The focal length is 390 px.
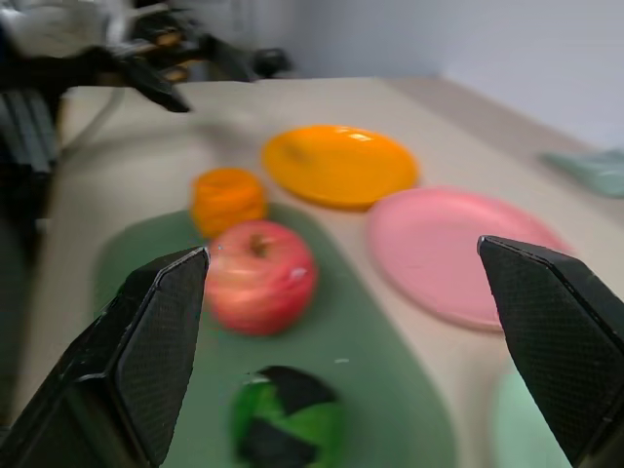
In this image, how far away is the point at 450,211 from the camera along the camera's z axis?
0.43 m

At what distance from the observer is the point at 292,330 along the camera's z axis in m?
0.29

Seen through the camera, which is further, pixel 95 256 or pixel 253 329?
pixel 95 256

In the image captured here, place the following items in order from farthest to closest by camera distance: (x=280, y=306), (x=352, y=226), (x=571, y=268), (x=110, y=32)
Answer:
1. (x=352, y=226)
2. (x=110, y=32)
3. (x=280, y=306)
4. (x=571, y=268)

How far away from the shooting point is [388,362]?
0.900 feet

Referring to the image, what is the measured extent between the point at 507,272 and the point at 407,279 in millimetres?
258

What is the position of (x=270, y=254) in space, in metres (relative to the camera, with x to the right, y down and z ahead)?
(-0.024, 0.015, 0.259)

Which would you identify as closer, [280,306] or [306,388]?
[306,388]

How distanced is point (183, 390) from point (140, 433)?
17mm

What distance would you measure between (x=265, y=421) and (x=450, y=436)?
0.407 feet

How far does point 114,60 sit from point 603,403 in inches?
14.74

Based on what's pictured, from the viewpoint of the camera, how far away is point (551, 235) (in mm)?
394

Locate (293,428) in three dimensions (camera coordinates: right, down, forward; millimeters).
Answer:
(-6, 95, 185)

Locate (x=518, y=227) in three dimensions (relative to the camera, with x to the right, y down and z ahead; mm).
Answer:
(220, -6, 398)

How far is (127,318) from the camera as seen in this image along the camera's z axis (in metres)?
0.06

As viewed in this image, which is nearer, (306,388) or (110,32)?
(306,388)

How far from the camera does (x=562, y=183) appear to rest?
522 mm

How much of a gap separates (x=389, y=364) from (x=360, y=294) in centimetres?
6.8

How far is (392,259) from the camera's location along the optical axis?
1.183ft

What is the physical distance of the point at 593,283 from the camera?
69 millimetres

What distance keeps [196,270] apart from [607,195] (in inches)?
23.56

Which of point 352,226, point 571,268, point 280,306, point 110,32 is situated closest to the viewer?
point 571,268

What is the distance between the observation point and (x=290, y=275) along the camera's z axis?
255mm
